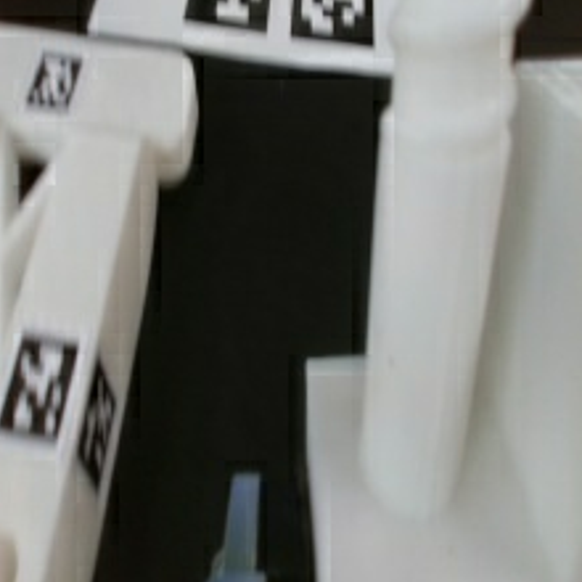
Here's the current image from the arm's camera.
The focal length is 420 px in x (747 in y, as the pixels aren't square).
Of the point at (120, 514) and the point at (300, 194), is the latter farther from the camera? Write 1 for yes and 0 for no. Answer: 1
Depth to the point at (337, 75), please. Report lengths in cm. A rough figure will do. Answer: 23 centimeters
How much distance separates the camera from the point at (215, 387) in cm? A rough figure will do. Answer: 17 centimeters
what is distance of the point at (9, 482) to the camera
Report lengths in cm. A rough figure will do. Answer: 12 centimeters
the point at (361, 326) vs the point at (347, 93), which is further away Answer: The point at (347, 93)
